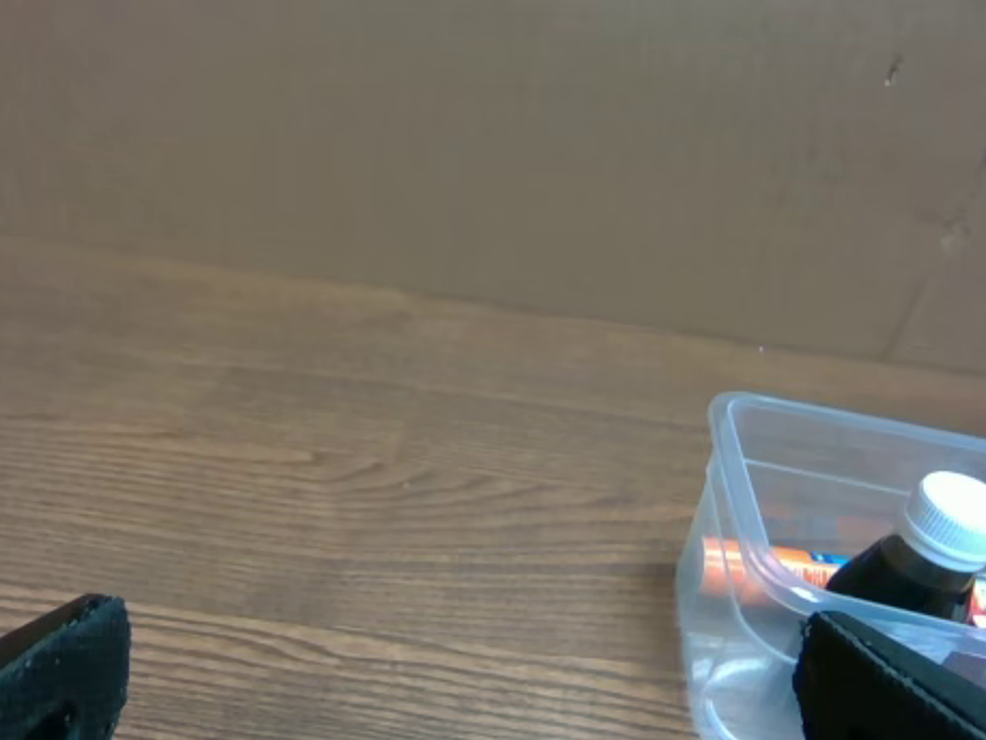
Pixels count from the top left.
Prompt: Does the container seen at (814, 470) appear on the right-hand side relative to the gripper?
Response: yes

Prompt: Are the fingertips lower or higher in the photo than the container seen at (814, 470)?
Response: lower

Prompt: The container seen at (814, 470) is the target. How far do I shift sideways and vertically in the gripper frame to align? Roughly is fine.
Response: 16 cm right, 10 cm down

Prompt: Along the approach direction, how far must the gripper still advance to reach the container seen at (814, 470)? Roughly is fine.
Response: about 20 cm

